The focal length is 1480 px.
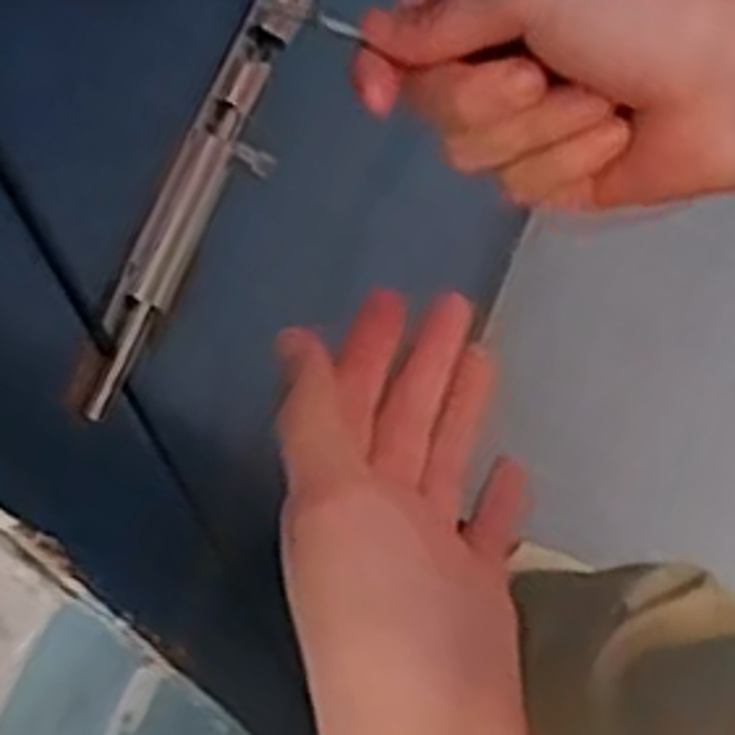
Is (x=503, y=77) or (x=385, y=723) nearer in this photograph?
(x=385, y=723)

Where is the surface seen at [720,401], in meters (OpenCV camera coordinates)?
(0.338, 0.033, 1.407)

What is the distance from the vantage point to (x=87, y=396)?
0.417 m

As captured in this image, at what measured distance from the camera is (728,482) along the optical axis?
141.9cm

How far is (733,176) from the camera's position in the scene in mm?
400

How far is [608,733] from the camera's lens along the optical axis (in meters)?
0.915

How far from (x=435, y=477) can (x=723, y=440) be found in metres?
1.029

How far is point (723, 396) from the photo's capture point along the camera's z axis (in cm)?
140.6

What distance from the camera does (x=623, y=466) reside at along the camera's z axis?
1.420 meters

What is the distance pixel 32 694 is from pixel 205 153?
0.245 m

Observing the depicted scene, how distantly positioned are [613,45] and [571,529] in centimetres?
106.3

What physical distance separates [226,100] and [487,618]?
17.1 cm

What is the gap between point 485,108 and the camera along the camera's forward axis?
0.416m

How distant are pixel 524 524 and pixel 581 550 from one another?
0.202 feet

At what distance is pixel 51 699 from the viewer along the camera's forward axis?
0.585m

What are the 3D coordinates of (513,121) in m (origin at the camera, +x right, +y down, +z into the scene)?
(0.041, -0.068, 0.418)

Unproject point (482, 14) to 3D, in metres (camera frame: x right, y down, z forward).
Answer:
(0.032, -0.096, 0.413)

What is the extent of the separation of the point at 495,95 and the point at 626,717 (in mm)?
581

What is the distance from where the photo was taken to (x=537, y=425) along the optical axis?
1.416 metres
